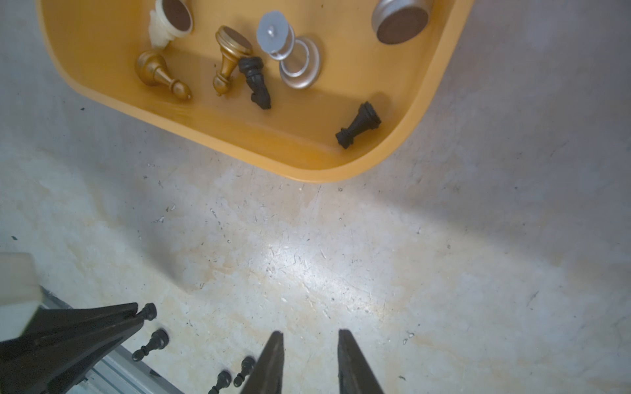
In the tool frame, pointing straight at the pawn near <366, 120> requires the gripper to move up.
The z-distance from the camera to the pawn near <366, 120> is 14 cm.
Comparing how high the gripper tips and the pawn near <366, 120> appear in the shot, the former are lower.
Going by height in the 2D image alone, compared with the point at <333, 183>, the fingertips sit lower.
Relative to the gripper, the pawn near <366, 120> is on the right.
